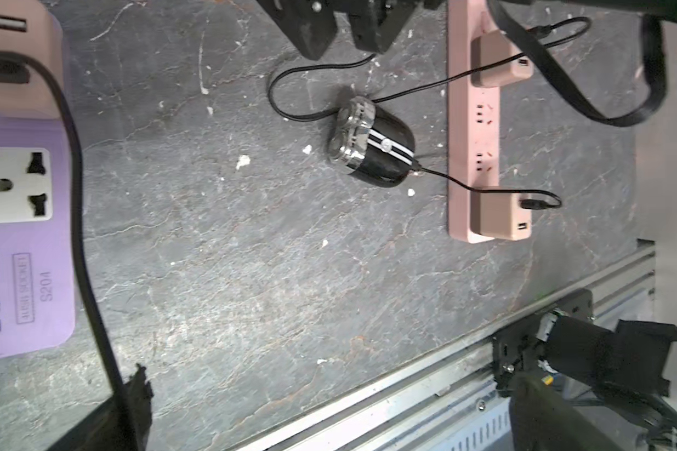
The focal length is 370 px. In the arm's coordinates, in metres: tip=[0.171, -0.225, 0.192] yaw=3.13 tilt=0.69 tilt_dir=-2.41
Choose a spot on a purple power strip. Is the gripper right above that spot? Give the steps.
Purple power strip: pixel (34, 308)
Where the gripper would land: (192, 269)
Gap right in the image ~ -0.080 m
Gap up in the image ~ -0.004 m
Image right, in the arm's axes = (cos(yaw), sin(yaw)) = (cos(3.13), sin(3.13)) = (-1.000, 0.012)
Image up, in the arm's axes = (-sin(yaw), cos(yaw)) = (-0.012, -1.000)
Move = gap right * image right + gap up * image up = -0.080 * (-1.000, 0.012) + (-0.004) * (-0.012, -1.000) = (0.080, 0.003) m
Goal = tip + move = (0.171, -0.225) + (0.080, 0.003) = (0.251, -0.222) m
Length of the move = sqrt(0.080**2 + 0.003**2) = 0.080 m
Lined up (within 0.02 m)? 0.080 >= 0.02, so no
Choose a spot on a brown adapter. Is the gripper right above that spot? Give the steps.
Brown adapter: pixel (9, 22)
Where the gripper would land: (192, 269)
Gap right in the image ~ -0.084 m
Gap up in the image ~ 0.119 m
Image right, in the arm's axes = (cos(yaw), sin(yaw)) = (cos(3.13), sin(3.13)) = (-1.000, 0.012)
Image up, in the arm's axes = (-sin(yaw), cos(yaw)) = (-0.012, -1.000)
Move = gap right * image right + gap up * image up = -0.084 * (-1.000, 0.012) + 0.119 * (-0.012, -1.000) = (0.083, -0.120) m
Goal = tip + move = (0.171, -0.225) + (0.083, -0.120) = (0.254, -0.345) m
Length of the move = sqrt(0.083**2 + (-0.120)**2) = 0.146 m
Lined up (within 0.02 m)? 0.146 >= 0.02, so no
